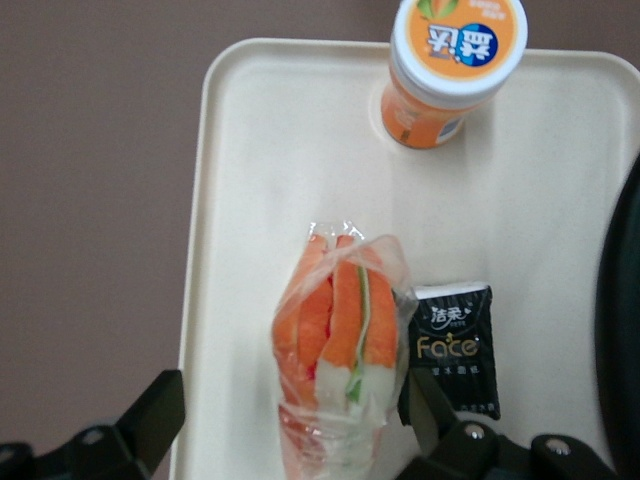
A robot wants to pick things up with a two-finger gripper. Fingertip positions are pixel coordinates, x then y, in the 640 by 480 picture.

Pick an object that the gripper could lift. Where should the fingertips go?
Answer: [[171, 126], [241, 166]]

